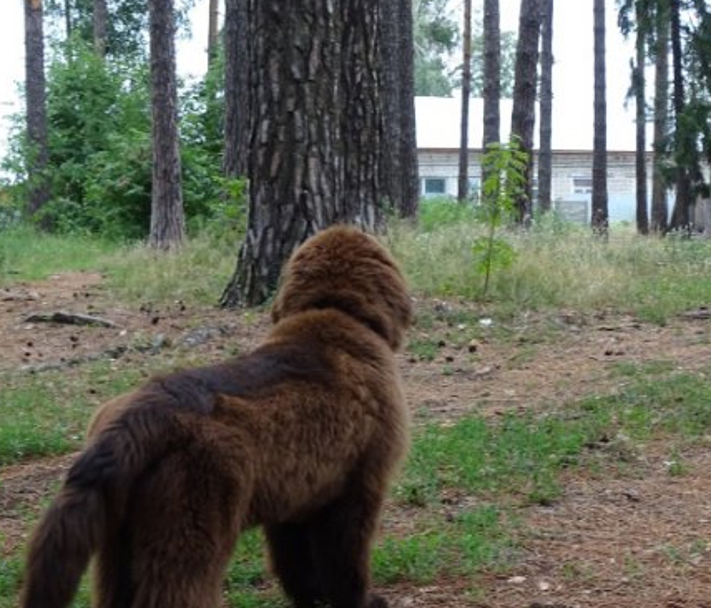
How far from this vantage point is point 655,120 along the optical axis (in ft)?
110

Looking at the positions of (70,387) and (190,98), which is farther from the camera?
(190,98)

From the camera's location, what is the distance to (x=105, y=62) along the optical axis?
29.9 meters

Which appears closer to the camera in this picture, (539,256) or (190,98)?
(539,256)

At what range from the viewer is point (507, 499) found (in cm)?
600

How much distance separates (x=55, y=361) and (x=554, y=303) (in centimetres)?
446

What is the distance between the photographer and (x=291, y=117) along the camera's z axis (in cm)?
990

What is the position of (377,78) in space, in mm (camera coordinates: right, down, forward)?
(186, -1917, 10729)

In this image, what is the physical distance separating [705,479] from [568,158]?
56.0m

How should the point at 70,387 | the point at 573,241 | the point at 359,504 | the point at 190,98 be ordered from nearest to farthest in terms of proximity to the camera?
the point at 359,504 < the point at 70,387 < the point at 573,241 < the point at 190,98

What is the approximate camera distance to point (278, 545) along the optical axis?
190 inches

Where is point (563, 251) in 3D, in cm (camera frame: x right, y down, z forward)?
(219, -54, 1316)

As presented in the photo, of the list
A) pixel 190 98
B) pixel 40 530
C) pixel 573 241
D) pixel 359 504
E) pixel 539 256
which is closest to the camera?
pixel 40 530

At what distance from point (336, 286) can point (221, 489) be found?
141 centimetres

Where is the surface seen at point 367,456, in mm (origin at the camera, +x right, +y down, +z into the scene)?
(47, 578, 4669)

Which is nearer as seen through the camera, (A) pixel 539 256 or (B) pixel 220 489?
(B) pixel 220 489

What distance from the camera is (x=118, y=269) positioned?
15.7 metres

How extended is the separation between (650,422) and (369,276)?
2.68 meters

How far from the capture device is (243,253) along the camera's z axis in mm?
10649

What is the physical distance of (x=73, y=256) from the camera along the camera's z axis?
65.6 ft

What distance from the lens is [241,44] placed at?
1761 cm

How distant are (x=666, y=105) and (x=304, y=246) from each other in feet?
95.5

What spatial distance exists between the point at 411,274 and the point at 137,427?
803cm
